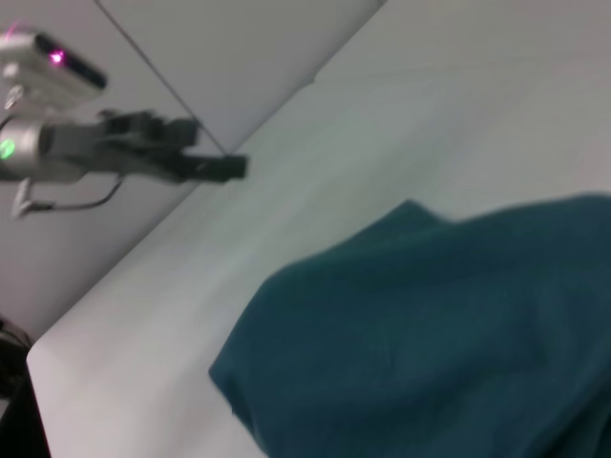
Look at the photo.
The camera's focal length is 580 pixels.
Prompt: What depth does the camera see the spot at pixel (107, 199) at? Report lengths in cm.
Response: Around 87.1 cm.

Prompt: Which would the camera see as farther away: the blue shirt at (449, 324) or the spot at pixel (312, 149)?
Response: The spot at pixel (312, 149) is the more distant one.

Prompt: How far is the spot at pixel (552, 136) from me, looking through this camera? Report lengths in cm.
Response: About 46.6 cm from the camera.

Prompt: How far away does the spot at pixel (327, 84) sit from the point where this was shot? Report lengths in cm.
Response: 89.1 cm from the camera.

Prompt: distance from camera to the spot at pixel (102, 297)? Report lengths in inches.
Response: It's 32.0 in away.

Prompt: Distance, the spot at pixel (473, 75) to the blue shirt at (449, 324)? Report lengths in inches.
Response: Close to 14.2 in.

